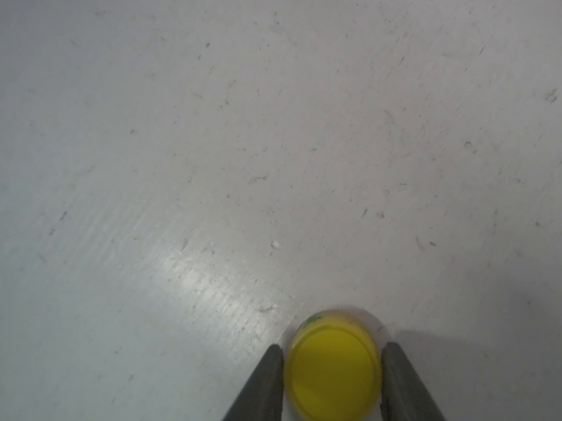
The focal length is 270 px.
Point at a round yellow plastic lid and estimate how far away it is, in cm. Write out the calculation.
Location: (332, 365)
Endpoints: (285, 370), (380, 370)
Size in pixels = 380 - 285 = 95 px
Actual size ≈ 3.0 cm
Depth = focal length · actual size / size in pixels = 270 · 3.0 / 95 = 8.5 cm
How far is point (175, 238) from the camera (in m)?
0.10
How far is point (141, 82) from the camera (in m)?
0.11
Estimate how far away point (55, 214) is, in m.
0.10
